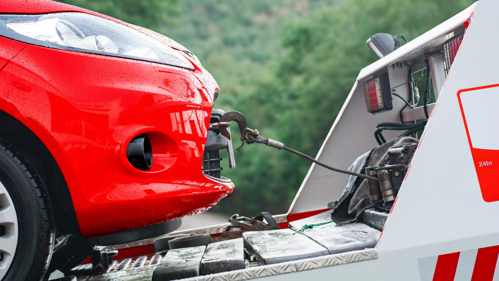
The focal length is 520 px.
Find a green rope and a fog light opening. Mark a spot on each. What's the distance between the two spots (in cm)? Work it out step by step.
Green rope: at (311, 226), depth: about 229.8 cm
Fog light opening: at (140, 152), depth: about 170.6 cm
Offset across the image: about 71.9 cm
Depth offset = 229.8 - 170.6 = 59.2 cm
Total distance = sqrt(offset across the image^2 + depth offset^2) = sqrt(71.9^2 + 59.2^2) = 93.1 cm
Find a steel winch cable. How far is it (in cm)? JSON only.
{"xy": [305, 155], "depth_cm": 211.8}
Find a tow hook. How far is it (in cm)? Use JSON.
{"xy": [241, 127], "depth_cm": 206.2}
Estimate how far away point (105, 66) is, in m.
1.694
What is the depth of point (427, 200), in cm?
164.8
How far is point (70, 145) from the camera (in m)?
1.639
